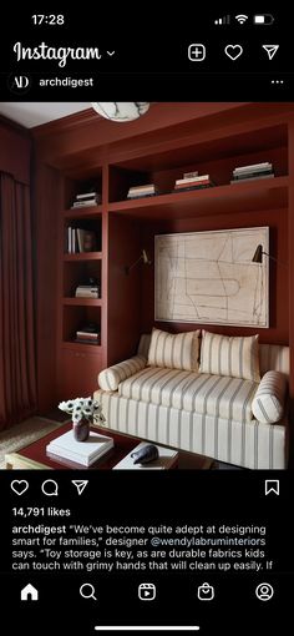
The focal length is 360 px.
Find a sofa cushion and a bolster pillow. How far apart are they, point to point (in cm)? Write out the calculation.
Sofa cushion: pixel (192, 392), depth ≈ 361.8 cm
Bolster pillow: pixel (269, 398), depth ≈ 312.7 cm
Difference in the image plane ≈ 61.2 cm
Depth difference = 361.8 - 312.7 = 49.1 cm
Straight-line distance = sqrt(difference in the image plane^2 + depth difference^2) = sqrt(61.2^2 + 49.1^2) = 78.5 cm
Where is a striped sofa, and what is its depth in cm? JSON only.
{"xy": [202, 407], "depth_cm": 350.1}
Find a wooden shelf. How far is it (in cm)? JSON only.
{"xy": [209, 201], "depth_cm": 387.3}
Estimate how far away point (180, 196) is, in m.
3.850
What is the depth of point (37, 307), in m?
4.478
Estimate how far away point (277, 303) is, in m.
4.181
